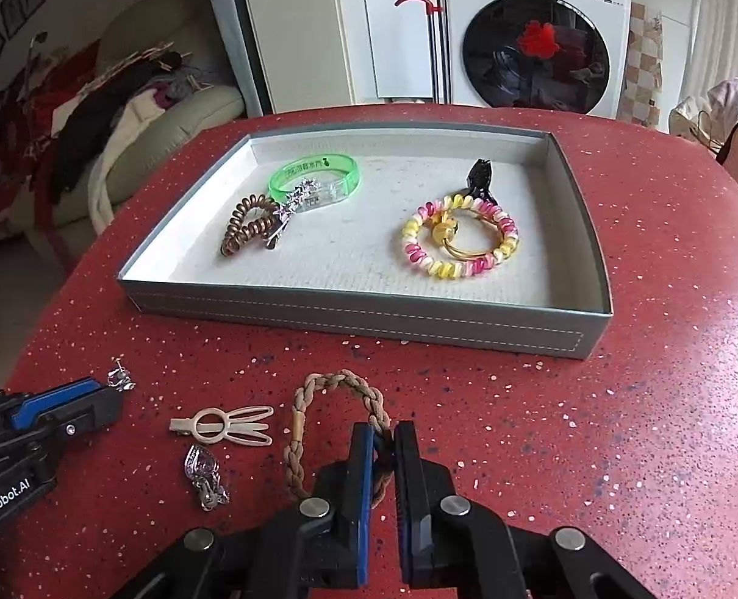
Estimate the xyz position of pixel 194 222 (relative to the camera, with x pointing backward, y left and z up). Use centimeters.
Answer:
(-28.2, 14.3, 6.6)

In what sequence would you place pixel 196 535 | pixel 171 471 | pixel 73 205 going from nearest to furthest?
pixel 196 535 < pixel 171 471 < pixel 73 205

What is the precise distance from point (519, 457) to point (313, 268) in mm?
159

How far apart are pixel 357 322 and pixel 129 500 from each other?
154mm

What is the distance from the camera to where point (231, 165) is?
1.055 feet

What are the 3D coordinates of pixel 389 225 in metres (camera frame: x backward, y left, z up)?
(-0.252, -0.014, 0.051)

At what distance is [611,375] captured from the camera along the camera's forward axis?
0.159 meters

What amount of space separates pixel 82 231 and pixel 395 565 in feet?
4.320

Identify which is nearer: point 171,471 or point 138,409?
point 171,471

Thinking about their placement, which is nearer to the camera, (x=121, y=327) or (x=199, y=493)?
(x=199, y=493)

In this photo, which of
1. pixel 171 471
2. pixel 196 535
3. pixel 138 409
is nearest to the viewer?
pixel 196 535

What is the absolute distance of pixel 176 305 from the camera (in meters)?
0.212

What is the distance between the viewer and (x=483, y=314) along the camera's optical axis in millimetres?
158

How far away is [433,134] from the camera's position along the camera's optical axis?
11.91 inches

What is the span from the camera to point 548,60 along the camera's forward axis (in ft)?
3.033

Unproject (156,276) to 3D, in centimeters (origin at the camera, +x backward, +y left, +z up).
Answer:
(-24.4, 15.5, 2.0)

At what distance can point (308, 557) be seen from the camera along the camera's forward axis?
0.059 m

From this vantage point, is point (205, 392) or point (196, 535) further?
point (205, 392)

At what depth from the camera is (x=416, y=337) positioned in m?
0.184

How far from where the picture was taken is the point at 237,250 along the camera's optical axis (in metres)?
0.249

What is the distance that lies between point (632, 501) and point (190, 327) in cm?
26.0

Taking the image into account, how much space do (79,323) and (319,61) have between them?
0.940 meters

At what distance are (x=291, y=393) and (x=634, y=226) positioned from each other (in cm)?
27.3
